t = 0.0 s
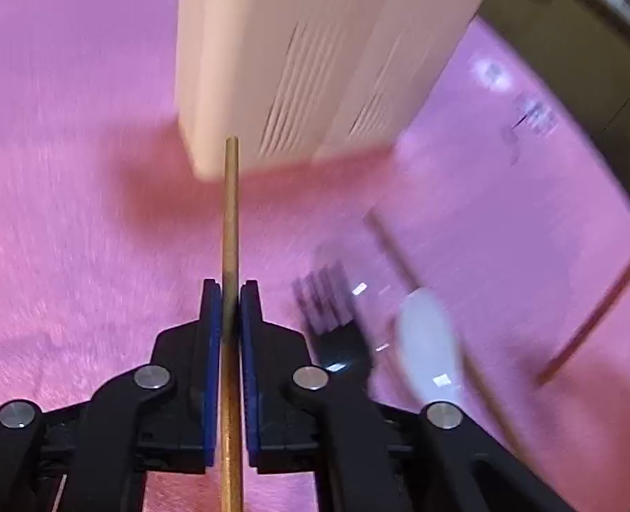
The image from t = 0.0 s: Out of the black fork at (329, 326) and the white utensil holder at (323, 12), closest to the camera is the white utensil holder.
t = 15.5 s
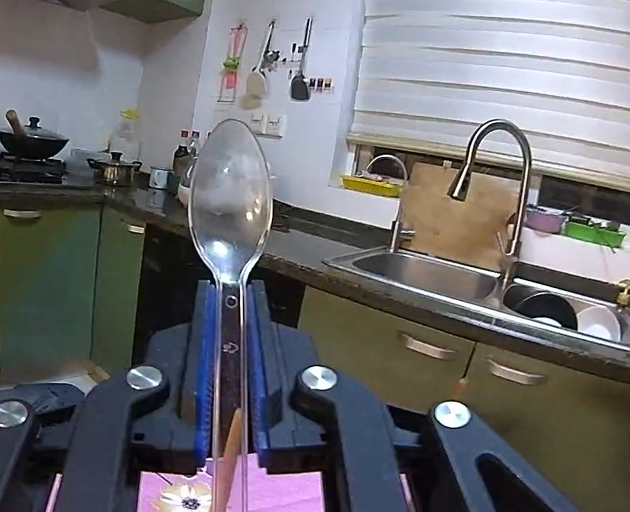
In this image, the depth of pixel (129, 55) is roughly 189 centimeters.
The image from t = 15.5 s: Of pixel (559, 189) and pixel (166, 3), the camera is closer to pixel (559, 189).
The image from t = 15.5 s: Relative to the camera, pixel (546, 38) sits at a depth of 117 centimeters.
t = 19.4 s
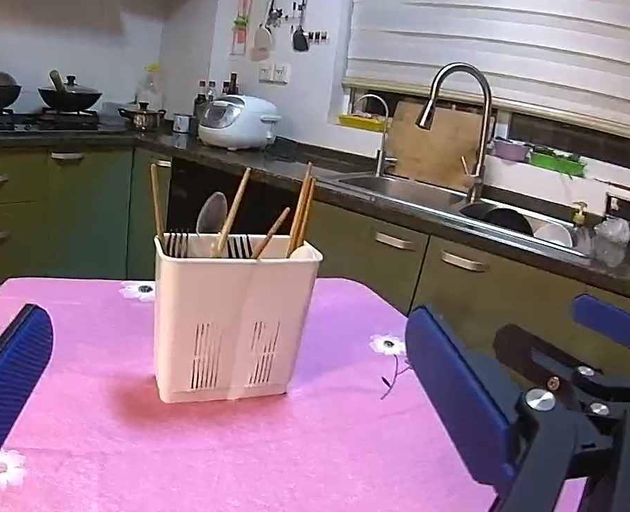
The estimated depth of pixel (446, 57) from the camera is 151 centimeters.
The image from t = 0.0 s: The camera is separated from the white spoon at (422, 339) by 19 centimeters.
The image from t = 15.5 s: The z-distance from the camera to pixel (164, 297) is 127 centimeters.
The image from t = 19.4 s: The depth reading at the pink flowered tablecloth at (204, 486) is 30 centimeters.
